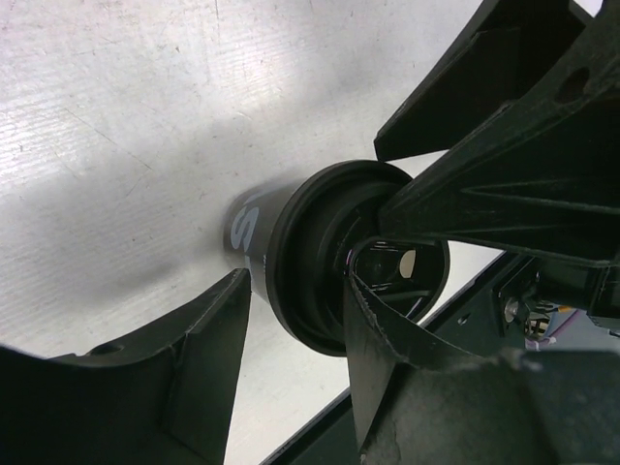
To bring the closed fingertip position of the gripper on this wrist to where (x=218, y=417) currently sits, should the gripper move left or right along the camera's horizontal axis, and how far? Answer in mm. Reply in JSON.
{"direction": "left", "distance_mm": 20}

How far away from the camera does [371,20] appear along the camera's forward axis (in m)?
0.281

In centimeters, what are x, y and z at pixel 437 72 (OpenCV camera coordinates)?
(5.4, -6.9, 15.9)

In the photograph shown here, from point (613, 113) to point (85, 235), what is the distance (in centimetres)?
21.5

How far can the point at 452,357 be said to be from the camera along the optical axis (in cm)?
7.0

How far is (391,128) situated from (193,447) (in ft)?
0.485

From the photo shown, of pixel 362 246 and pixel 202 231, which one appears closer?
pixel 362 246

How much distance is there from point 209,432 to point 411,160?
277 mm

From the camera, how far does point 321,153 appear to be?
269mm

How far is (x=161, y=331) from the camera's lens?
3.40 inches

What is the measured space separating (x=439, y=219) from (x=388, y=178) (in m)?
0.040

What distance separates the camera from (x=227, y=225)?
235 mm

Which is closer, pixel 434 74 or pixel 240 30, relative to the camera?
pixel 434 74

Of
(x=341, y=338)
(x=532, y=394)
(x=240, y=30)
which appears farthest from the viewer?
(x=240, y=30)

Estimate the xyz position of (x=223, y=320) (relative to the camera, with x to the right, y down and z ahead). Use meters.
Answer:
(-0.024, 0.024, 0.108)

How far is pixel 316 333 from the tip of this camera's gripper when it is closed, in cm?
2.3

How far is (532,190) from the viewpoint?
0.119m

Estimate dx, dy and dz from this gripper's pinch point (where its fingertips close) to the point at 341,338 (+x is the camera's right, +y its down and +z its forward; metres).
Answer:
(0.018, 0.023, 0.000)

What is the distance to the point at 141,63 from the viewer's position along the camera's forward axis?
0.643ft

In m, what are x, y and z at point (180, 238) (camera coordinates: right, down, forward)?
(-0.073, 0.001, 0.218)

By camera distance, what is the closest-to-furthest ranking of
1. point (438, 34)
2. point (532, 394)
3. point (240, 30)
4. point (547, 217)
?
point (532, 394), point (547, 217), point (240, 30), point (438, 34)

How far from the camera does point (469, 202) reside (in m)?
0.129

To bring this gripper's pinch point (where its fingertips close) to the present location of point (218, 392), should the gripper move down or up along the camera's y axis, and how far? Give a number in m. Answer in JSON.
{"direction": "down", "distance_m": 0.026}

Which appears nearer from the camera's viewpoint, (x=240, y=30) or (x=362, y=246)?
(x=362, y=246)

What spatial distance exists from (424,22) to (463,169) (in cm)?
25.2

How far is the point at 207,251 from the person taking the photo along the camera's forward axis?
0.751 ft
